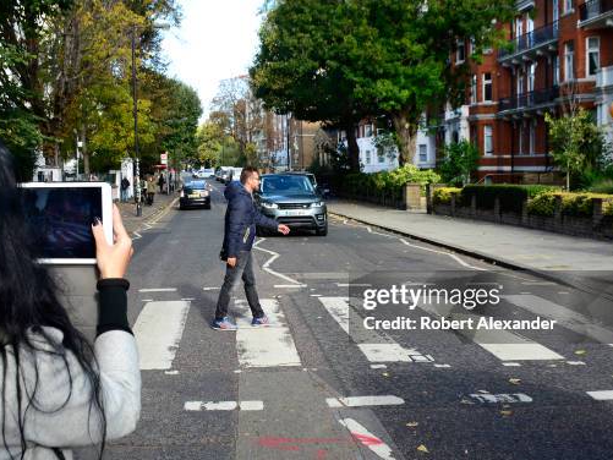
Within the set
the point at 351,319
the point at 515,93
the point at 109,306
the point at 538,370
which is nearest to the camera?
the point at 109,306

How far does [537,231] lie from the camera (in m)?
23.0

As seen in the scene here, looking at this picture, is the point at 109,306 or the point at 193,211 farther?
the point at 193,211

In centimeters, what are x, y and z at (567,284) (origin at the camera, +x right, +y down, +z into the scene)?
(399, 83, 1265)

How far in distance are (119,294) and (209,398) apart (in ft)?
14.0

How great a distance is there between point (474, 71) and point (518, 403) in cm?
5094

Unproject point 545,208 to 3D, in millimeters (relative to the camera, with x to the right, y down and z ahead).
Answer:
(6687, -600, 23123)

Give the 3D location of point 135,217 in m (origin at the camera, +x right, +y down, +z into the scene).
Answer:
(-7.35, -0.55, 34.85)

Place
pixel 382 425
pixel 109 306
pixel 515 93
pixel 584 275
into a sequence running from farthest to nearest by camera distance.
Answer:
pixel 515 93, pixel 584 275, pixel 382 425, pixel 109 306

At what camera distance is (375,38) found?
39.6 meters

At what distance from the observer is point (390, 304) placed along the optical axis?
35.8 ft

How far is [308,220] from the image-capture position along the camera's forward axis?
23122 mm

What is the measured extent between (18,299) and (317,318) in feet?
26.7

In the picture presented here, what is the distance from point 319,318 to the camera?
9705 mm

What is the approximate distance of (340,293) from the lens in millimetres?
11904

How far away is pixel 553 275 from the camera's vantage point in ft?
43.7

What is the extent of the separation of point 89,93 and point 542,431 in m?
30.8

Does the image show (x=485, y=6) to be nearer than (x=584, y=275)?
No

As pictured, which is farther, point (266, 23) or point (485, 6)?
point (266, 23)

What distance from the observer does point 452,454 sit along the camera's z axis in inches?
191

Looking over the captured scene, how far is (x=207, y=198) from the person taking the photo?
145ft

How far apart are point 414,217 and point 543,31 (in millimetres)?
19149

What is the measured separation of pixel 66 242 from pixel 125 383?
2.64m
